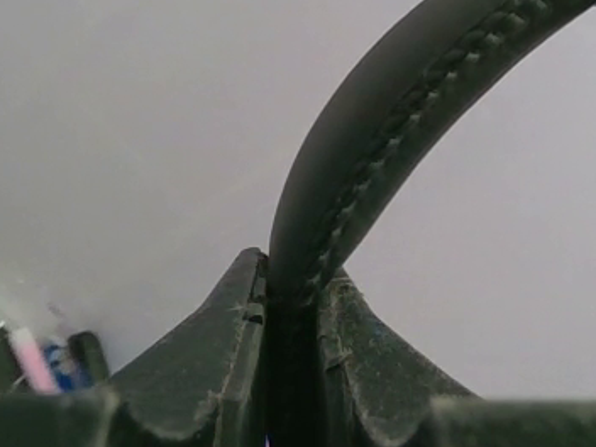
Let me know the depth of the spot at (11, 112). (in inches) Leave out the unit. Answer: 26.3
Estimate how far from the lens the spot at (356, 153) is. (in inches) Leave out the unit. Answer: 4.2
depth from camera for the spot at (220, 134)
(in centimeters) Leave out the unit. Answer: 65.1
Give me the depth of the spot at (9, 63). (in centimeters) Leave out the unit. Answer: 64.3
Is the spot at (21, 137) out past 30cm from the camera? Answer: Yes
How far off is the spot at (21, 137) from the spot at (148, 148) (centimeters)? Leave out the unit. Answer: 12.2
